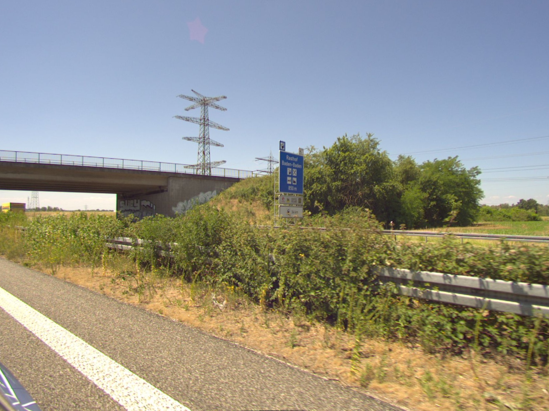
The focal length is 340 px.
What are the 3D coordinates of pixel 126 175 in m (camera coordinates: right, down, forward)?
(-19.00, -3.79, 43.73)

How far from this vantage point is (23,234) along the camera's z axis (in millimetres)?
13454

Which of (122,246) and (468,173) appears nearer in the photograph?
(122,246)

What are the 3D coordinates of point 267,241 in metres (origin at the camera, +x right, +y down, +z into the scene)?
(-0.11, 0.54, 5.32)

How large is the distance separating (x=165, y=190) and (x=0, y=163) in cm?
1838

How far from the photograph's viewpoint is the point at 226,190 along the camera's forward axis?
4917 centimetres

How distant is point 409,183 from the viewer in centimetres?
4945

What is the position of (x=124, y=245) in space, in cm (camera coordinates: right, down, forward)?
(-370, 97, 847)

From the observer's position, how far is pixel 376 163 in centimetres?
4605

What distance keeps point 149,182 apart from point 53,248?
1459 inches

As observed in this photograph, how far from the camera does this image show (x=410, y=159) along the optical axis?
176 ft

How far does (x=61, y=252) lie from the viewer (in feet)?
30.3

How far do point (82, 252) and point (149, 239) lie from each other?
3.48 m

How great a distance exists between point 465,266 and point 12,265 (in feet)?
35.0

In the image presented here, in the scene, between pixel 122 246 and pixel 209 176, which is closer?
pixel 122 246

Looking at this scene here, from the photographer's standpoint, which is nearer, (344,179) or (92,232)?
(92,232)

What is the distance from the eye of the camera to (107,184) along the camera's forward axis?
44019mm

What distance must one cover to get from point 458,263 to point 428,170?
67.9m

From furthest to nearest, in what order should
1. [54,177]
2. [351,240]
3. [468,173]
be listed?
[468,173] > [54,177] > [351,240]

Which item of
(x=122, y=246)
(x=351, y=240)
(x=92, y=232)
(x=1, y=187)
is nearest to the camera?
(x=351, y=240)

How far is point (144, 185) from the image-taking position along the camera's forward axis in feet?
150

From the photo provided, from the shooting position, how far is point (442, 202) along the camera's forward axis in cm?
5904

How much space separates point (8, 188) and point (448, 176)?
7168 cm
